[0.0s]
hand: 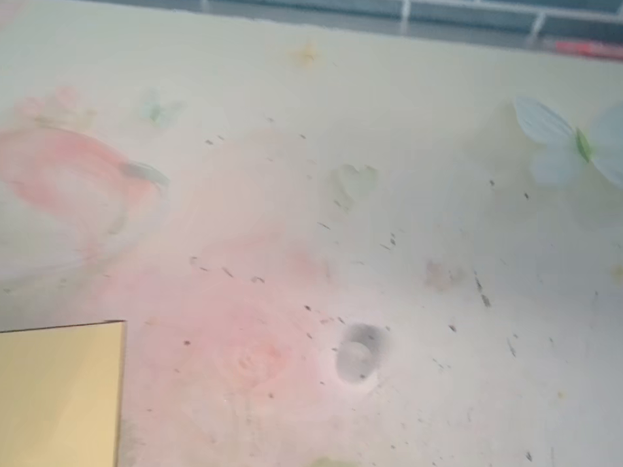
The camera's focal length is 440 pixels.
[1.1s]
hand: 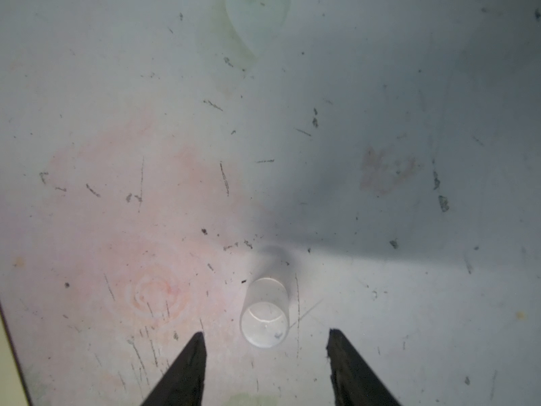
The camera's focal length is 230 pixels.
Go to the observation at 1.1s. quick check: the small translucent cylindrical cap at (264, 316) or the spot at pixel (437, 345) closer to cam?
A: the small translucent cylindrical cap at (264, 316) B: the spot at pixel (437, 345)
A
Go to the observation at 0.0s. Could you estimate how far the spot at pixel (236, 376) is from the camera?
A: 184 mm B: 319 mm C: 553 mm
B
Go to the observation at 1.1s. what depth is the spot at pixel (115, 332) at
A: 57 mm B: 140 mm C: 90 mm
B
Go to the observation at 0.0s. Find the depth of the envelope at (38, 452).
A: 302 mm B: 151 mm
A
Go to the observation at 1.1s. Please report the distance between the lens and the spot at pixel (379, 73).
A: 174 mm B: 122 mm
B
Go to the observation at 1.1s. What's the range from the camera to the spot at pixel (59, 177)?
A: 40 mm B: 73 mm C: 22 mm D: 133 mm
D
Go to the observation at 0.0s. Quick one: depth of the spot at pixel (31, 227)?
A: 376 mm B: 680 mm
A
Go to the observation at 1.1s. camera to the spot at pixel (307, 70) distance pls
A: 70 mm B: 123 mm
B
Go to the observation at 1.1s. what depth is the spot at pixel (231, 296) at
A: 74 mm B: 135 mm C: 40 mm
B
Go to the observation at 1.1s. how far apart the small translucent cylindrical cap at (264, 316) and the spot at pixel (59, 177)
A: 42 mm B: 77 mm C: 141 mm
C
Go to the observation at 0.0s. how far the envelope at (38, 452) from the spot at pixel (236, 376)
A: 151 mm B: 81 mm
A
